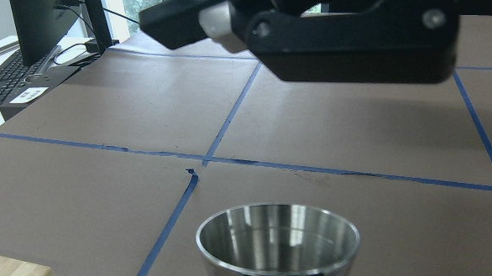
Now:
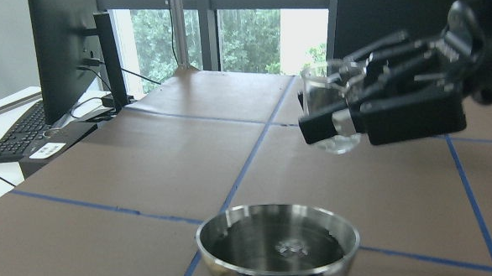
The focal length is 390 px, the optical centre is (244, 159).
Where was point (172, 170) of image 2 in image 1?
[161, 107]
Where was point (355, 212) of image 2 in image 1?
[355, 140]
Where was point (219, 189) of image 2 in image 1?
[211, 123]
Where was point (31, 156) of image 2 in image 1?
[11, 101]
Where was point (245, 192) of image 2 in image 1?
[239, 126]
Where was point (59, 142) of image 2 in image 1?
[40, 86]
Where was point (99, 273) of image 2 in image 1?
[86, 209]
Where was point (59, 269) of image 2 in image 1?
[43, 206]
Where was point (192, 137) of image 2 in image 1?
[181, 75]
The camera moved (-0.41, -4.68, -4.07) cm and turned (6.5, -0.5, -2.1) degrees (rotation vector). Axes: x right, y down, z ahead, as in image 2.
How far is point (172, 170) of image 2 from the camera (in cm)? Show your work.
In image 1: (161, 107)
Lens distortion: small
With the camera's turn undone = (161, 107) rotated by (-6.5, 0.5, 2.1) degrees = (166, 149)
Parallax in y = 149 − 170 = -21 px
Pixels from centre = 149 − 159 = -10 px
Depth = (focal length × move down − pixels from centre × move ahead) ÷ parallax = (390 × (-4.68) − (-10) × (-4.07)) ÷ (-21) = (-1825.2 − 40.7) ÷ (-21) = -1865.9 ÷ (-21) = 88.9 cm
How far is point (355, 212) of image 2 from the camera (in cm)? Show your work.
In image 1: (355, 140)
Lens distortion: small
With the camera's turn undone = (355, 140) rotated by (-6.5, 0.5, 2.1) degrees = (359, 188)
Parallax in y = 188 − 212 = -24 px
Pixels from centre = 188 − 159 = 29 px
Depth = (focal length × move down − pixels from centre × move ahead) ÷ parallax = (390 × (-4.68) − 29 × (-4.07)) ÷ (-24) = (-1825.2 − (-118.03)) ÷ (-24) = -1707.17 ÷ (-24) = 71.1 cm
